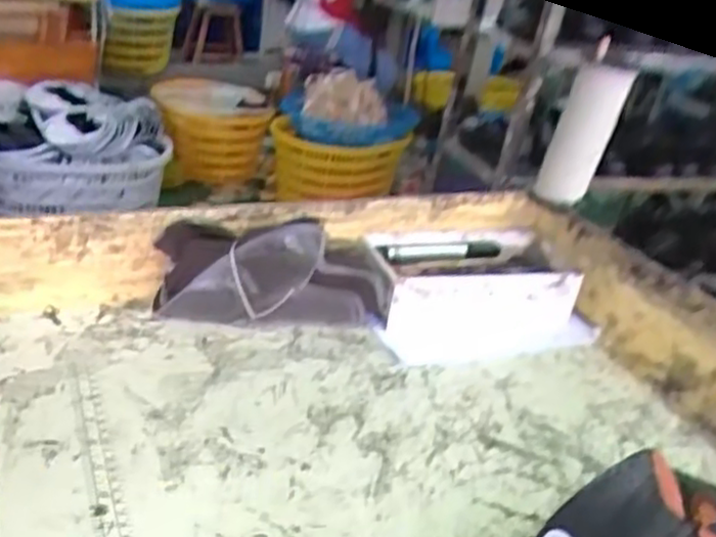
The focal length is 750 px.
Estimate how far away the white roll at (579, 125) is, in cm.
69.1
